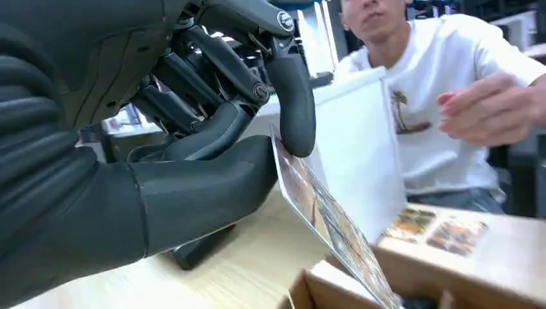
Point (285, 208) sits 660 millimeters from the camera.
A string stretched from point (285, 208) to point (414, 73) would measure 410 millimeters.
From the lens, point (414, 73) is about 592 millimeters away.
